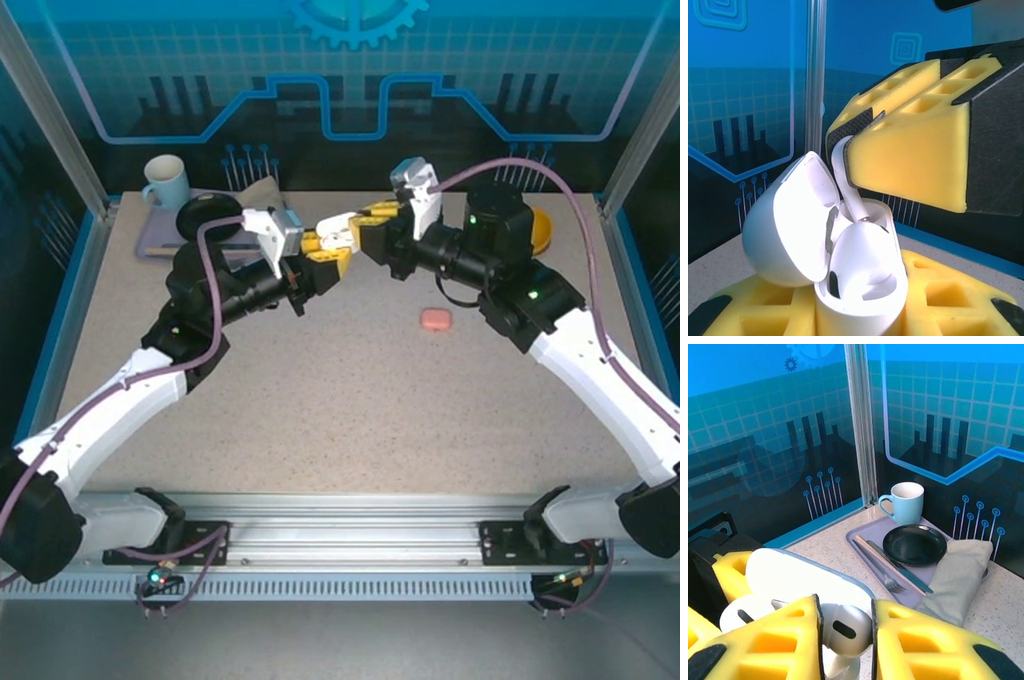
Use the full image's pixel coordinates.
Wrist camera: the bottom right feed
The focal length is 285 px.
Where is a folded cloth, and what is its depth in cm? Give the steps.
Position in the image: (959, 575)
Edge pixels: (936, 568), (978, 586)
Apparent span = √((978 - 936)² + (586 - 568)²) = 46 px
Actual span ≈ 9.0 cm
Distance from the camera = focal length × actual span / apparent span = 285 × 9.0 / 46 = 55.8 cm
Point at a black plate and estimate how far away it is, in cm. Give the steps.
Position in the image: (914, 544)
Edge pixels: (884, 538), (945, 551)
Apparent span = √((945 - 884)² + (551 - 538)²) = 62 px
Actual span ≈ 14.7 cm
Distance from the camera = focal length × actual span / apparent span = 285 × 14.7 / 62 = 67.6 cm
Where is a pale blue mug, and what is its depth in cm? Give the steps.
Position in the image: (904, 501)
Edge pixels: (901, 482), (901, 525)
Apparent span = 525 - 482 = 43 px
Actual span ≈ 11.4 cm
Distance from the camera = focal length × actual span / apparent span = 285 × 11.4 / 43 = 75.6 cm
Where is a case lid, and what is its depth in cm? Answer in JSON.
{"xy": [803, 575], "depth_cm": 10.8}
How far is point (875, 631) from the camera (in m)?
0.07
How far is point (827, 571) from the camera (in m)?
0.10
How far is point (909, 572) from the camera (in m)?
0.63
